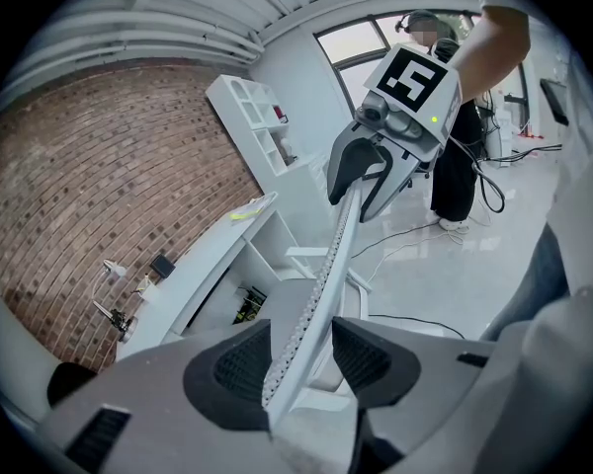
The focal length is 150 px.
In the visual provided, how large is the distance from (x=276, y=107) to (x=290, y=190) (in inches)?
52.06

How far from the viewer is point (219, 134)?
1225 mm

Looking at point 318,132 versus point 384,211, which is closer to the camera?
point 384,211

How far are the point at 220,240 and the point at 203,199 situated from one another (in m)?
0.61

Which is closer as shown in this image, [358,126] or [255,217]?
[358,126]

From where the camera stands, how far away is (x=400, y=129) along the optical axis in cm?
11.2

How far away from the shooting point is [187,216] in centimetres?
96.0

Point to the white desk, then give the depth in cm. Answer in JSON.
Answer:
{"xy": [203, 270], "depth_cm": 55.1}

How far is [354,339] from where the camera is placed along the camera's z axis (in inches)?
3.03

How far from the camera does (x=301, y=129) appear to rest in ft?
6.31

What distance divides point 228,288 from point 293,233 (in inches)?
41.92

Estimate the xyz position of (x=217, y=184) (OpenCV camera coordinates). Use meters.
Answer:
(-0.700, -0.476, 1.203)

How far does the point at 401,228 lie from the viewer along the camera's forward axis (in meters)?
1.16

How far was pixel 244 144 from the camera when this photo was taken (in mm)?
1294

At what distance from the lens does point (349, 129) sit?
0.16 metres

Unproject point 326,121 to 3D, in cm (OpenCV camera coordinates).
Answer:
(42.4, -166.0, 181.1)

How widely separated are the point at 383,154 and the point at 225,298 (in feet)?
3.99

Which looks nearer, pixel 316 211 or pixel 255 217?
pixel 255 217
